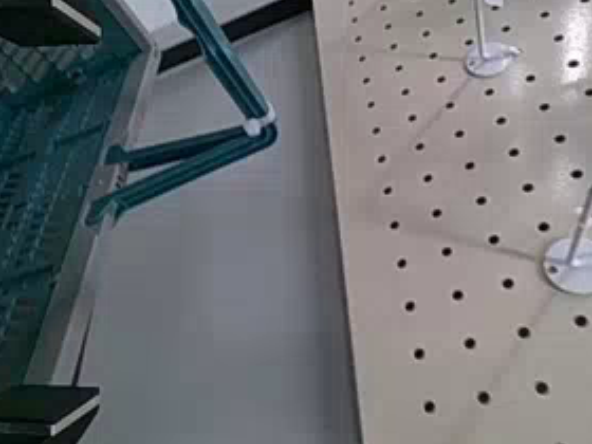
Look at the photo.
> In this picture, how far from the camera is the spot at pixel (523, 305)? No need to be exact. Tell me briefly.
That's 0.25 meters.
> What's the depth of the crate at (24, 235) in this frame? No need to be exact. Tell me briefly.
Looks like 0.30 meters.
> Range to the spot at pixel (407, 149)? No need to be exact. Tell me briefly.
It's about 0.33 meters away.
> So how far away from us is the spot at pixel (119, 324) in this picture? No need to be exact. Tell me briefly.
That's 0.41 meters.
